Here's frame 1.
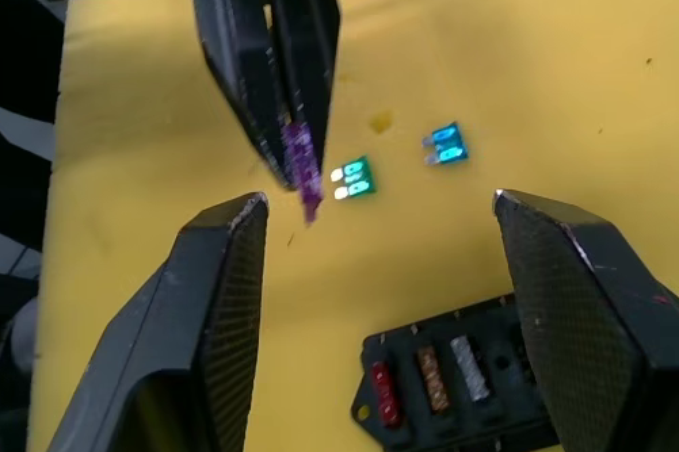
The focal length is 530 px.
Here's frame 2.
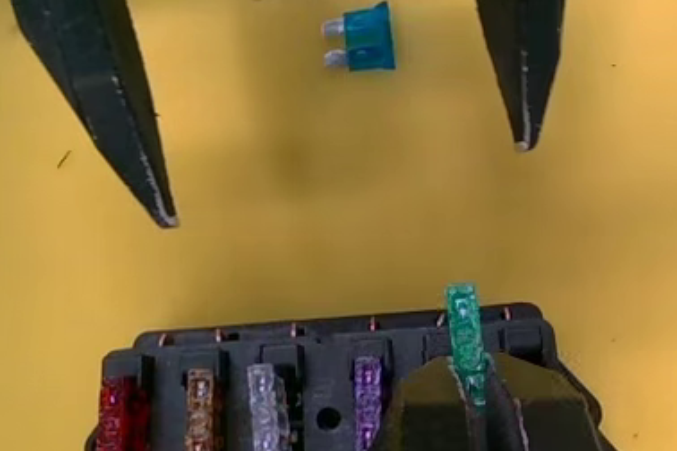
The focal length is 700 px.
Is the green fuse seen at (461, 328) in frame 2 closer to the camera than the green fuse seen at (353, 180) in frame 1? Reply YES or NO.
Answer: YES
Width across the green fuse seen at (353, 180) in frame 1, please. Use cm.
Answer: 1.7
